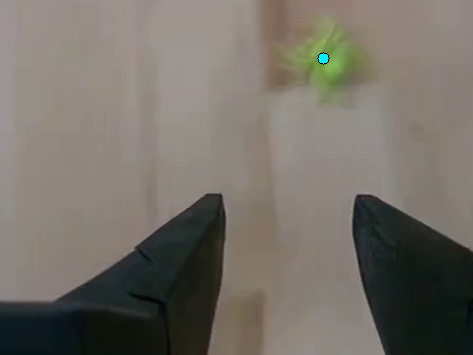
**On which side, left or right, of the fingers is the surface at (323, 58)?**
right

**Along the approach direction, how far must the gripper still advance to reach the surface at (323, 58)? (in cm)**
6.9 cm

